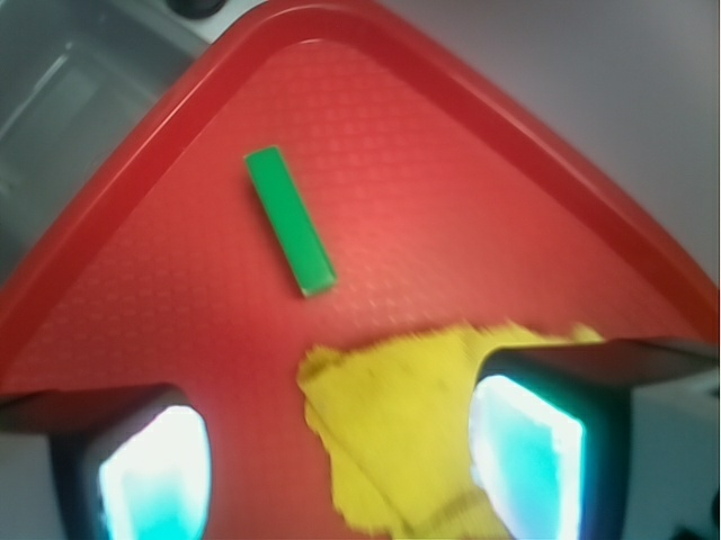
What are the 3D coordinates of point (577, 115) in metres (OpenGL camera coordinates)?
(0.125, 0.085, -0.188)

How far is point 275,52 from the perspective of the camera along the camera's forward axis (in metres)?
0.18

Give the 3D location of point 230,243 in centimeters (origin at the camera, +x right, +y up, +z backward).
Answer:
(-5.1, 1.4, -16.8)

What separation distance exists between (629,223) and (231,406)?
0.683 ft

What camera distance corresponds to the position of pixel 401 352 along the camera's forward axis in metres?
0.15

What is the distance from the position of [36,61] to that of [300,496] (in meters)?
0.26

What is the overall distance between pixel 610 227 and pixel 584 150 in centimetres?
4.3

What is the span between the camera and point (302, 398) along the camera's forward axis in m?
0.16

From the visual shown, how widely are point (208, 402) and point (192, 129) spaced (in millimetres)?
124

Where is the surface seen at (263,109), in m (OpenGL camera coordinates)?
(-0.038, 0.079, -0.176)

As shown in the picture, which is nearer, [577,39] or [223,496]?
[223,496]

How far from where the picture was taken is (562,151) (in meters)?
0.17

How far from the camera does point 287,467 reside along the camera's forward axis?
0.16m

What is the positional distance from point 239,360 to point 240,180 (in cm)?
8.2

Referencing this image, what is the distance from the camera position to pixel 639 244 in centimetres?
17.6

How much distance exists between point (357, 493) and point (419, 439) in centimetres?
3.6

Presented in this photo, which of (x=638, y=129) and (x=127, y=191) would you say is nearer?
(x=127, y=191)

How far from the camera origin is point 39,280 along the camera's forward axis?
152 millimetres

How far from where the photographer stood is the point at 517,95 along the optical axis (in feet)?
0.61

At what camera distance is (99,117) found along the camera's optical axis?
176 millimetres
